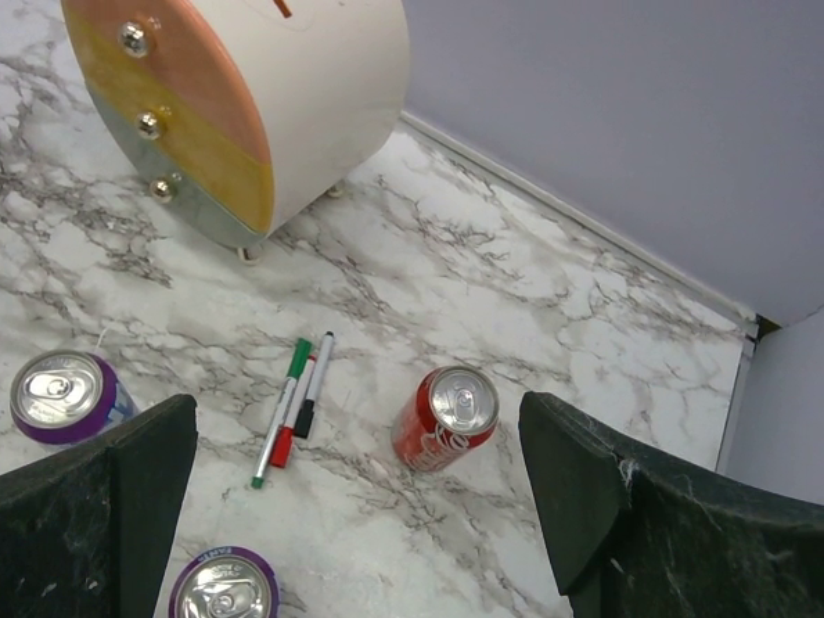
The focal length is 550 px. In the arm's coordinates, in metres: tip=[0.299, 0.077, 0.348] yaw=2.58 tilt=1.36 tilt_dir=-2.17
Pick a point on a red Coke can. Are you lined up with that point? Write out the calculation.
Red Coke can: pixel (450, 416)
Where the gripper would land if lowered straight down: (290, 542)
Offset right in the image ≈ 0.102 m
Offset up in the image ≈ 0.074 m
Image right, in the arm's axes = (cos(yaw), sin(yaw)) = (cos(2.58), sin(2.58)) = (-0.846, 0.533)
Image up, in the arm's axes = (-sin(yaw), cos(yaw)) = (-0.533, -0.846)
Move = offset right × image right + offset up × image up = 0.102 × (-0.846, 0.533) + 0.074 × (-0.533, -0.846) = (-0.126, -0.008) m
New position = tip + move = (0.299, 0.077) + (-0.126, -0.008) = (0.173, 0.069) m
Length of the move = √((-0.126)² + (-0.008)²) = 0.126 m
Lined up (within 0.02 m)? 0.126 ≥ 0.02, so no
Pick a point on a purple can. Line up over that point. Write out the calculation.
Purple can: pixel (68, 395)
Where the gripper would land if lowered straight down: (290, 542)
Offset right in the image ≈ -0.152 m
Offset up in the image ≈ 0.073 m
Image right, in the arm's axes = (cos(yaw), sin(yaw)) = (cos(2.58), sin(2.58)) = (-0.846, 0.533)
Image up, in the arm's axes = (-sin(yaw), cos(yaw)) = (-0.533, -0.846)
Move = offset right × image right + offset up × image up = -0.152 × (-0.846, 0.533) + 0.073 × (-0.533, -0.846) = (0.090, -0.143) m
New position = tip + move = (0.299, 0.077) + (0.090, -0.143) = (0.389, -0.066) m
Length of the move = √(0.090² + (-0.143)²) = 0.169 m
Lined up before moving (within 0.02 m)? 0.169 ≥ 0.02, so no
